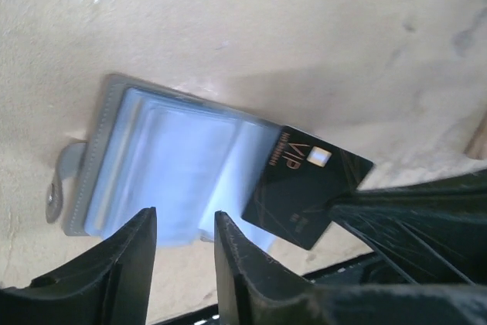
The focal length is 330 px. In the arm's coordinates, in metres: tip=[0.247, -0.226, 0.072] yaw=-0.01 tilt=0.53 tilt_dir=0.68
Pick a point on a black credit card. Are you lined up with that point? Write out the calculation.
Black credit card: at (306, 186)
Going straight down, the gripper lands at: (149, 162)
Error right in the picture ≈ 0.093 m
Error up in the picture ≈ -0.023 m
Picture right, in the arm's axes = (cos(yaw), sin(yaw)) = (cos(-0.01), sin(-0.01)) = (1.000, -0.010)
Picture up, in the arm's axes = (-sin(yaw), cos(yaw)) = (0.010, 1.000)
Move = error right × picture right + error up × picture up = 0.093 × (1.000, -0.010) + (-0.023) × (0.010, 1.000) = (0.093, -0.024) m
New position = tip + move = (0.247, -0.226) + (0.093, -0.024) = (0.340, -0.250) m
Distance to move = √(0.093² + (-0.024)²) = 0.096 m
Lined up (within 0.02 m)? 0.096 ≥ 0.02, so no
